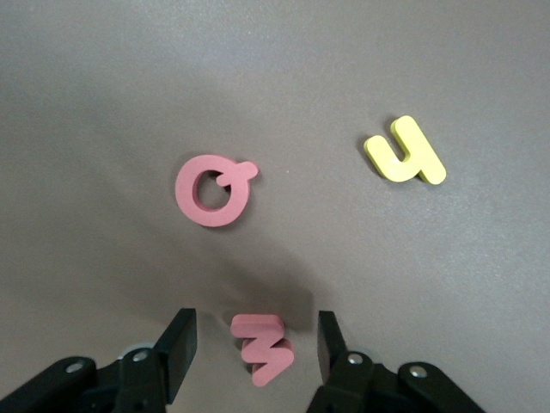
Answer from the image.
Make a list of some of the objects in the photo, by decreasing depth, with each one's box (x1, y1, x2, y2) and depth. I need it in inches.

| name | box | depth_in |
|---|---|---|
| pink foam letter | [230, 314, 294, 386] | 6.3 |
| pink foam letter | [175, 155, 259, 227] | 5.8 |
| yellow foam letter | [364, 115, 446, 185] | 5.7 |

